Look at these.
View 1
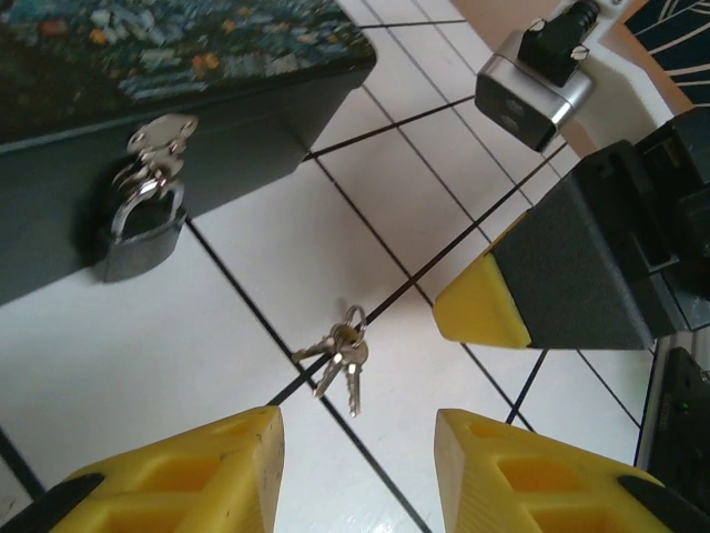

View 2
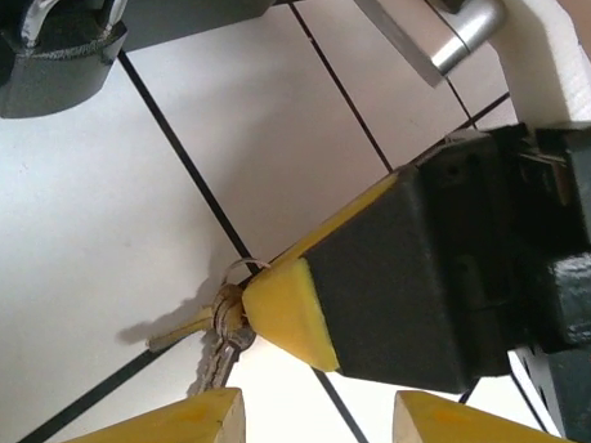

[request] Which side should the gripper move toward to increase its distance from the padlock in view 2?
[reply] right
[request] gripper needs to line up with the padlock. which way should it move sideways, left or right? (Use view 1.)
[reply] left
